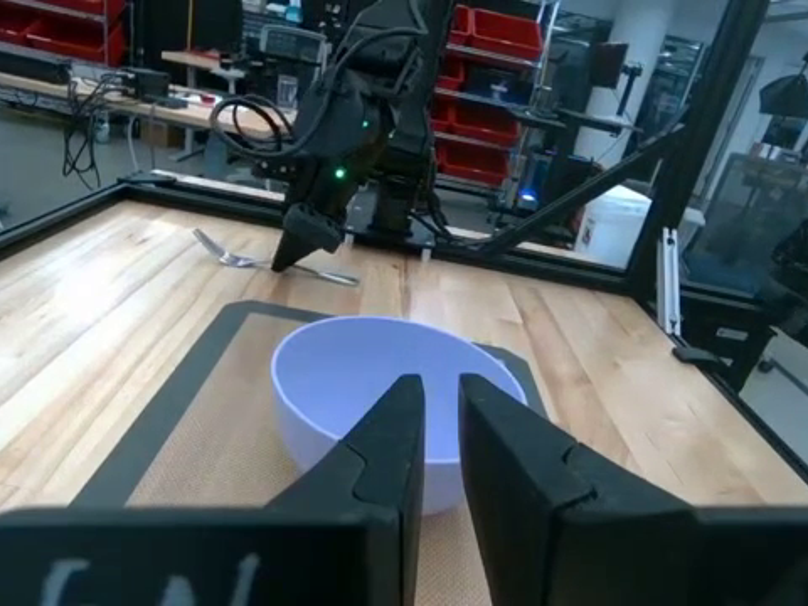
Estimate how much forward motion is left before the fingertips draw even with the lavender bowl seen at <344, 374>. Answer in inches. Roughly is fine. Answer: 9
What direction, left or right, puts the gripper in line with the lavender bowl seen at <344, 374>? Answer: left
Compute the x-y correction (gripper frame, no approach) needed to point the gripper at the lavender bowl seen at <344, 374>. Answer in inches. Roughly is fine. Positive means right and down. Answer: (-2, 4)
